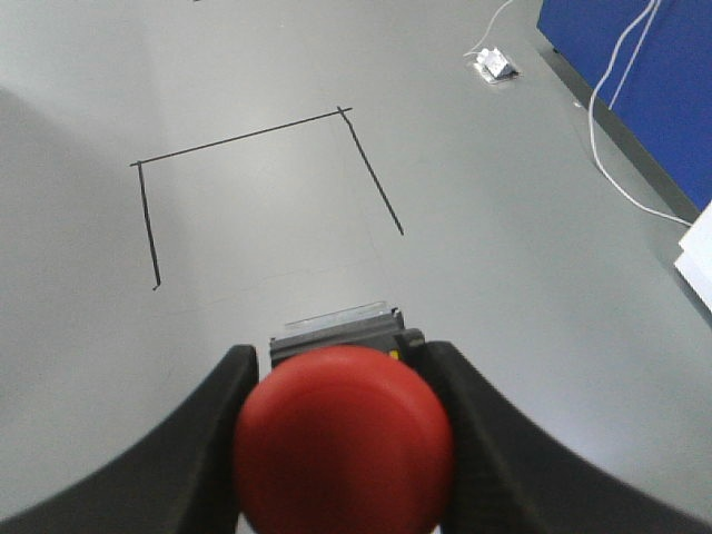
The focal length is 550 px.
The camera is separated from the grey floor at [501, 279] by 52.8 inches.
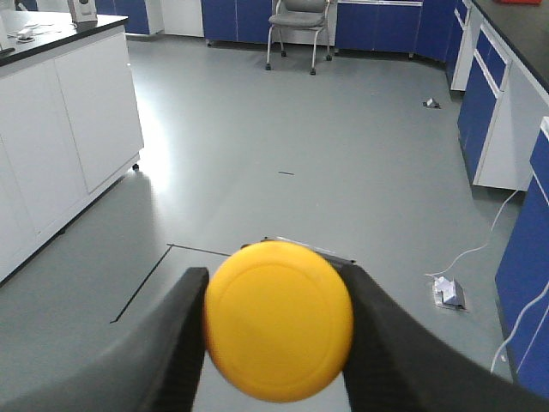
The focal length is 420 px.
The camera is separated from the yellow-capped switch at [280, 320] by 3.9 inches.
